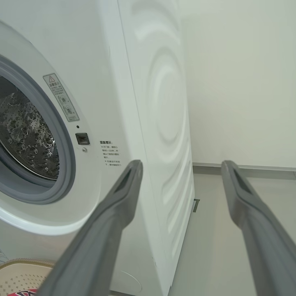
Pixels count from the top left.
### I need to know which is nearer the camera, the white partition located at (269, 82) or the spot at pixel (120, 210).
the spot at pixel (120, 210)

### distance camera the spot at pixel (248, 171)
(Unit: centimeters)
approx. 98 centimeters

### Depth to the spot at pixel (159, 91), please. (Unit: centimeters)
approx. 43 centimeters

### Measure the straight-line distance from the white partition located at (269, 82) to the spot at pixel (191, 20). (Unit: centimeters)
approx. 35 centimeters

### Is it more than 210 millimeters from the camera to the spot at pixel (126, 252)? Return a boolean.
true

